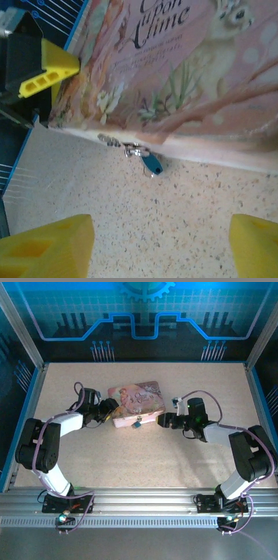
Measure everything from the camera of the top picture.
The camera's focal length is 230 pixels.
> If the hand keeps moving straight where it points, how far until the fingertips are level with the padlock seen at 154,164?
11.4 cm.
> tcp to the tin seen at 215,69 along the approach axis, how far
3.7 cm.
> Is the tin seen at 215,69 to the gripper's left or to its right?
Right.
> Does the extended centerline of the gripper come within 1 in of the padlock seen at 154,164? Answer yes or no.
No.
